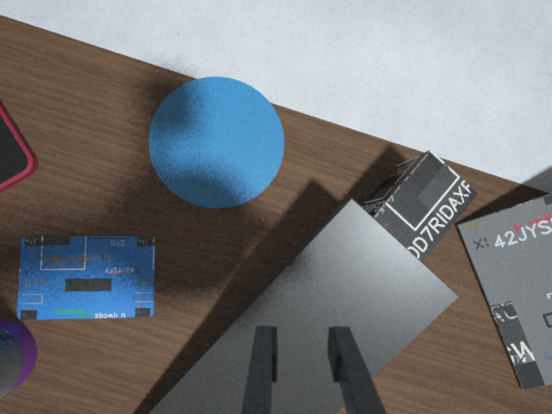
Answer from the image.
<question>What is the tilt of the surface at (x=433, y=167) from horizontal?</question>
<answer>0°</answer>
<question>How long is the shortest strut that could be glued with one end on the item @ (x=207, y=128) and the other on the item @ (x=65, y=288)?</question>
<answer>3 centimetres</answer>
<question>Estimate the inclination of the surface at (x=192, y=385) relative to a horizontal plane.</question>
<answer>14°</answer>
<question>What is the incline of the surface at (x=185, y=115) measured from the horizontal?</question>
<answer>0°</answer>
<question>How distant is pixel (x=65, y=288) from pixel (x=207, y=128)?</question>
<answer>14 centimetres</answer>
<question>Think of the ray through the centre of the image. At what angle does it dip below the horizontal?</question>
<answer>83°</answer>
